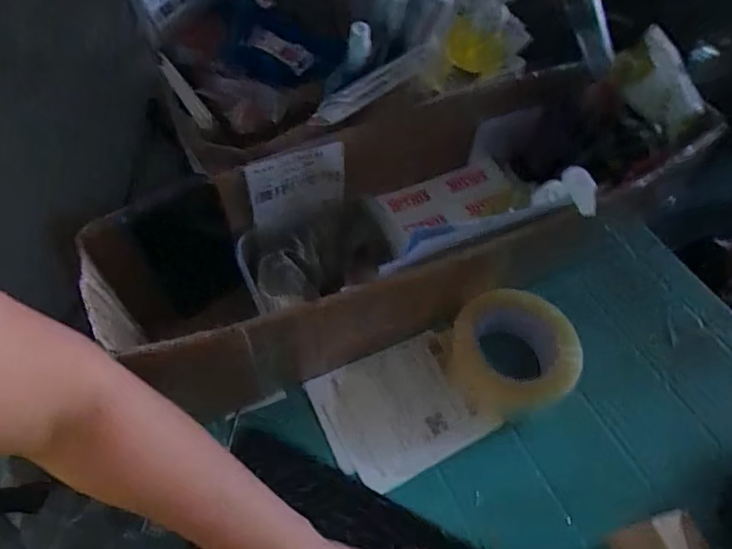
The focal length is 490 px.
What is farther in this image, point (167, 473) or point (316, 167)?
point (316, 167)

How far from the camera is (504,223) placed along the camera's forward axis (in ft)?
1.391

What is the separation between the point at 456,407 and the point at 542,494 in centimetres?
10.8

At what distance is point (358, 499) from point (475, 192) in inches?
14.44

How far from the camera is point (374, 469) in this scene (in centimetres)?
45.3

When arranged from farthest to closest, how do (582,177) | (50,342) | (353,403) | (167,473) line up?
(353,403) → (582,177) → (167,473) → (50,342)

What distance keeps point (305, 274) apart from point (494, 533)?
298mm

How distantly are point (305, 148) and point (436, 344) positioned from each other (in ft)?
0.791

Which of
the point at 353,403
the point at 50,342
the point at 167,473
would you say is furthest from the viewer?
the point at 353,403

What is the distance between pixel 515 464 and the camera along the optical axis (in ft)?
1.530

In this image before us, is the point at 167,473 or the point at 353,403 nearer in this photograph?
the point at 167,473

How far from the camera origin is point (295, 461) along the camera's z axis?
453mm

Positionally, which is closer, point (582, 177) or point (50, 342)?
point (50, 342)

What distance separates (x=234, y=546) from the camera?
12.94 inches

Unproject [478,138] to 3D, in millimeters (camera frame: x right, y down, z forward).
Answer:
(136, -164, 599)

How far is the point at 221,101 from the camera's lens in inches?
18.00

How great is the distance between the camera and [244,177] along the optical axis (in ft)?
1.507

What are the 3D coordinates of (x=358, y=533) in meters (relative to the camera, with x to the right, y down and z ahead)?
(-0.007, 0.223, 0.421)

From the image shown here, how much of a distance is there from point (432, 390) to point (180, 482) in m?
0.261

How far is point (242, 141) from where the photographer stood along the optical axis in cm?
45.3

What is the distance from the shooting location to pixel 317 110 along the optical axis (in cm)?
46.7

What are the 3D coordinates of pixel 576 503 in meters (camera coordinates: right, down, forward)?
(0.193, 0.210, 0.450)

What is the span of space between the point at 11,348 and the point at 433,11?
1.466 feet
